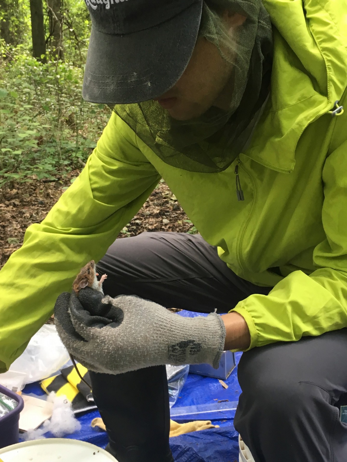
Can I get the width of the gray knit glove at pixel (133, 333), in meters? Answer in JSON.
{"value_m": 0.092}
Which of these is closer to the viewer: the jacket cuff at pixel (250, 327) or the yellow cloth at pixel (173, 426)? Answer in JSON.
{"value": "jacket cuff"}
